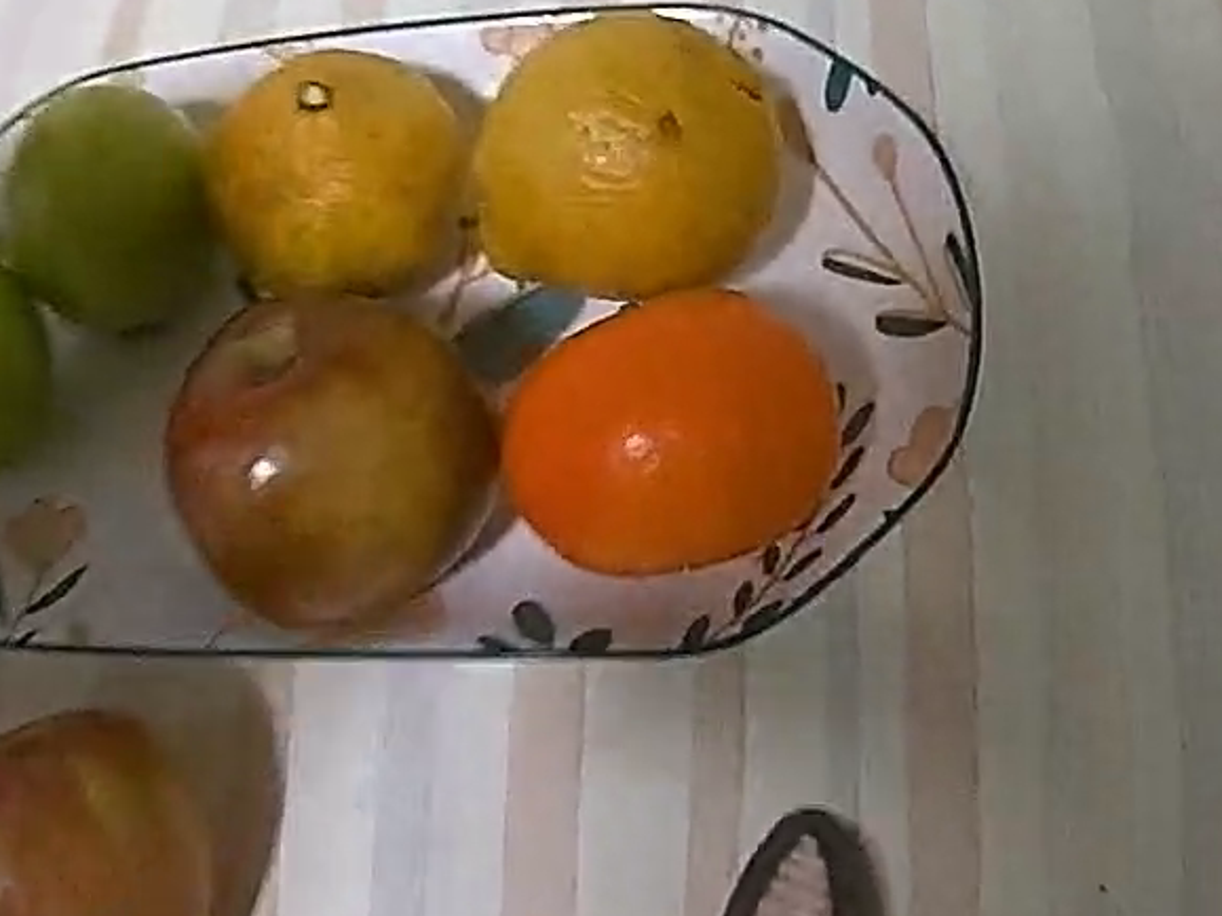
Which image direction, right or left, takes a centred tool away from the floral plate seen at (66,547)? right
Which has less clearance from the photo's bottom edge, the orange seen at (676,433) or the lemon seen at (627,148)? the orange
